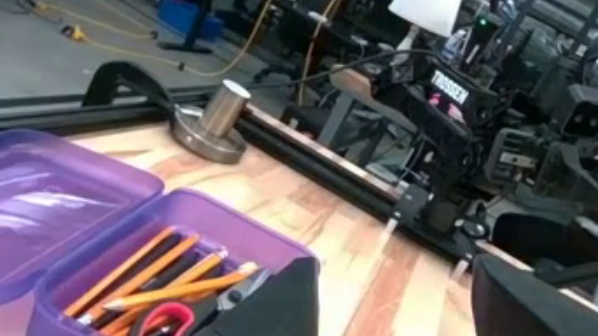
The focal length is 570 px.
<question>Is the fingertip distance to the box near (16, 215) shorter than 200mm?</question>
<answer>no</answer>
